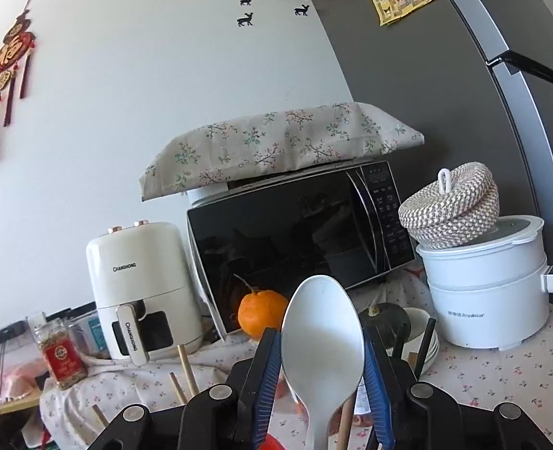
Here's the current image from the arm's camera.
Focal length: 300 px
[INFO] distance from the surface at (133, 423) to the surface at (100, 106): 106.0 centimetres
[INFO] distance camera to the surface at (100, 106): 82.9 centimetres
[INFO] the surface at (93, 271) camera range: 55.4 centimetres
